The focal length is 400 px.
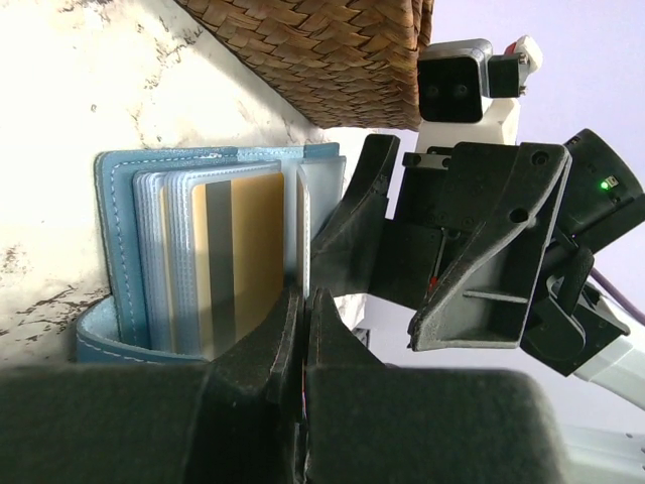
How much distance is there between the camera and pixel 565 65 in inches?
26.00

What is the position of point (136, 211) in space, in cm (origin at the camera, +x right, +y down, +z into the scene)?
(-5.5, -1.0, 11.5)

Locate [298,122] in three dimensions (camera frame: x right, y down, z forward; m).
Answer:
(-0.018, -0.083, 0.265)

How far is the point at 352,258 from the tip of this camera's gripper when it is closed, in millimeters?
83

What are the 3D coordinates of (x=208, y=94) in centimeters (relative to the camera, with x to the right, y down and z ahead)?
(-4.7, -6.1, 15.7)

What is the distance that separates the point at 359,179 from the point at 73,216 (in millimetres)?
165

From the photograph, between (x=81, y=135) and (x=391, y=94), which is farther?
(x=391, y=94)

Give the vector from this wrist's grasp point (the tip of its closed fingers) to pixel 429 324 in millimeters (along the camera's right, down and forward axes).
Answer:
(46, 11, 1)

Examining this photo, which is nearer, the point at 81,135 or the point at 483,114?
the point at 81,135

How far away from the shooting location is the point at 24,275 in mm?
90

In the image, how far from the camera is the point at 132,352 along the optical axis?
96mm

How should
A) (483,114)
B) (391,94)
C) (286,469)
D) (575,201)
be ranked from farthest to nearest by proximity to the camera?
(575,201) → (483,114) → (391,94) → (286,469)

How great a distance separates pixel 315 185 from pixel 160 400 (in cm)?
17.0

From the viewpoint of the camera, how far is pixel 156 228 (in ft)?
0.38

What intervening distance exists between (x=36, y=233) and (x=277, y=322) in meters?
0.06

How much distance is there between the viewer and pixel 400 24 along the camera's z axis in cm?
12.7

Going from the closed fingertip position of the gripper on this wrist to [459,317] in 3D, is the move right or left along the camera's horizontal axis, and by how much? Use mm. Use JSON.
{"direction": "right", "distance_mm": 64}

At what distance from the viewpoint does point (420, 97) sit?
243 mm

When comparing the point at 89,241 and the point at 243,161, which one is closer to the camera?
the point at 89,241

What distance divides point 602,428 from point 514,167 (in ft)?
2.21

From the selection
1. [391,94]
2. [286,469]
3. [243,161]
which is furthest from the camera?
[391,94]

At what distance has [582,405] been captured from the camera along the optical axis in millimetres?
655

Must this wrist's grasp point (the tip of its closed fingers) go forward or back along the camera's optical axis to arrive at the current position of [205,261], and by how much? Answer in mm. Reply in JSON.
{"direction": "back", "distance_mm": 23}

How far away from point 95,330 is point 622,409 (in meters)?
0.80

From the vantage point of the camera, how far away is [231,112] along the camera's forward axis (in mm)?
177

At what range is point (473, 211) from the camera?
21.7cm

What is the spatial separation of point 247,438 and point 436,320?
0.12 m
